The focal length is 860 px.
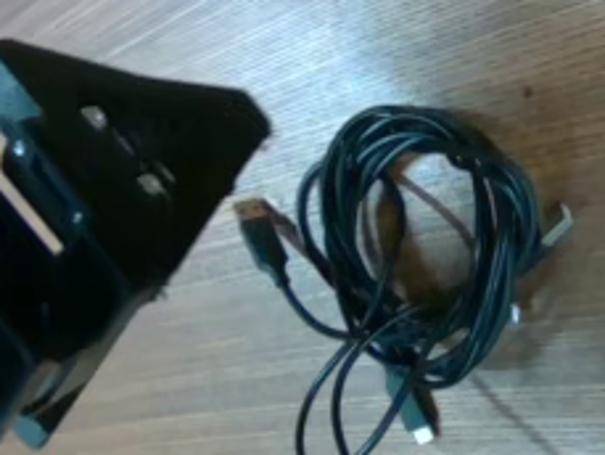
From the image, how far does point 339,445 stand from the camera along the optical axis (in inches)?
14.90

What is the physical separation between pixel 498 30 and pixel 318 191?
107 mm

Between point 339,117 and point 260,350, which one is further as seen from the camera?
point 260,350

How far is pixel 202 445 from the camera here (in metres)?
0.45

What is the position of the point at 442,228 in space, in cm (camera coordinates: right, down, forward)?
(5.6, 0.1, 33.6)

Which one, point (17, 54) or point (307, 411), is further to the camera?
point (307, 411)

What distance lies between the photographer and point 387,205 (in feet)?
1.15

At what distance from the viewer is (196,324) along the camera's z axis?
0.44m

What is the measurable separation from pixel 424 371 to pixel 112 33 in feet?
0.79

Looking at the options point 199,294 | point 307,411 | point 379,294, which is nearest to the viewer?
point 379,294

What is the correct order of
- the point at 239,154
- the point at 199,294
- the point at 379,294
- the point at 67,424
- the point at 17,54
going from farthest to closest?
the point at 67,424 > the point at 199,294 > the point at 379,294 > the point at 239,154 > the point at 17,54

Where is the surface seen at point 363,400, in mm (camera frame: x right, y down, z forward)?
(27, 76, 374)

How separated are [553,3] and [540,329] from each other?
0.12 metres

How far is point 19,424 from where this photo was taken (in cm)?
28.9

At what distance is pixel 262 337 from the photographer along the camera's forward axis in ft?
1.35

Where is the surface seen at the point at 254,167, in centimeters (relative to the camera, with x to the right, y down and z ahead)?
(-1.9, -2.6, 40.1)

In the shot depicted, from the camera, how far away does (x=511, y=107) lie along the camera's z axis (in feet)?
1.02

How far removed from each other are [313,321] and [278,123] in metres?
0.09

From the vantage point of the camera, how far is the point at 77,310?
21.2cm

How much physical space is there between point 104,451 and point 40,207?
0.33m

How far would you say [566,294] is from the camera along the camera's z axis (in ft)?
0.99

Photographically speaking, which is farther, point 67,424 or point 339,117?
point 67,424

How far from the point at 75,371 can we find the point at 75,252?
0.113 feet
